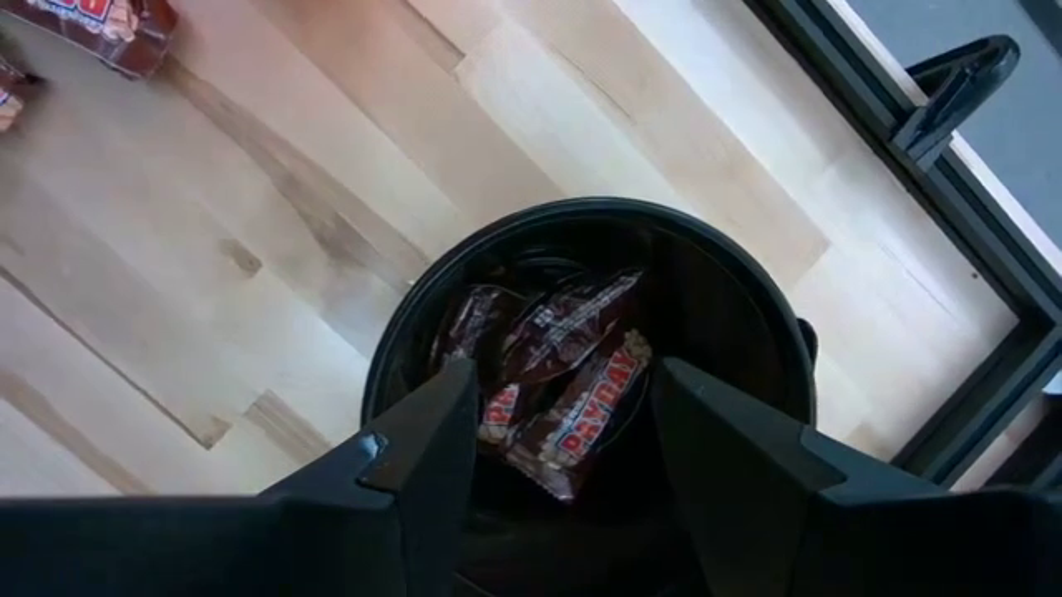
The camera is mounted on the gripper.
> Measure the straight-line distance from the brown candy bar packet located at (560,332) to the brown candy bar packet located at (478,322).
Around 3.5 cm, point to point.
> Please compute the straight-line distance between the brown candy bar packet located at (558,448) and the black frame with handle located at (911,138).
I get 23.6 cm.
